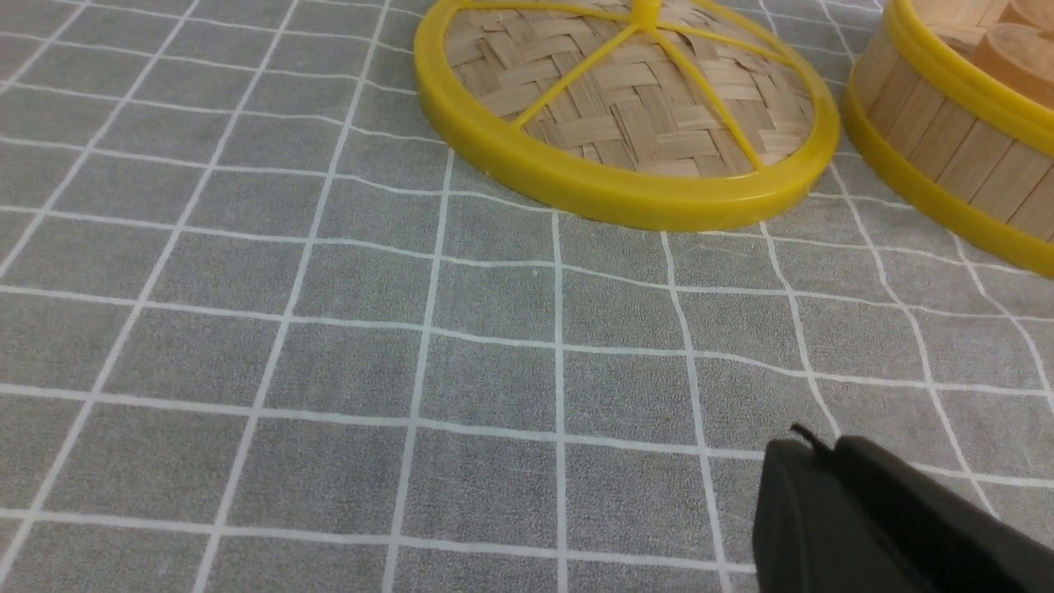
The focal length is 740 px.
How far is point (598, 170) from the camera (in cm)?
31.8
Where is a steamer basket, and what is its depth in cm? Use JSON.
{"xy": [642, 112], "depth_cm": 34.0}
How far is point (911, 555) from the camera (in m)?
0.088
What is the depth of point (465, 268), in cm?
28.9
